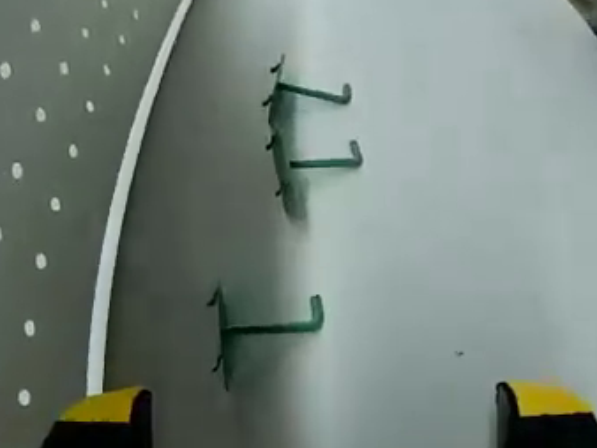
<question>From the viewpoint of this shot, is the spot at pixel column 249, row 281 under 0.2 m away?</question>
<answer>Yes.</answer>
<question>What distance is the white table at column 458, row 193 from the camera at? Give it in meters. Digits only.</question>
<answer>0.169</answer>
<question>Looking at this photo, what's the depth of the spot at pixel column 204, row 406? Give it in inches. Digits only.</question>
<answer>5.5</answer>
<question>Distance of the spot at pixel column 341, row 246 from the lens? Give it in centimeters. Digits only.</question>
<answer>16.3</answer>
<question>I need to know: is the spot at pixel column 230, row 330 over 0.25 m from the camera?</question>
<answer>No.</answer>
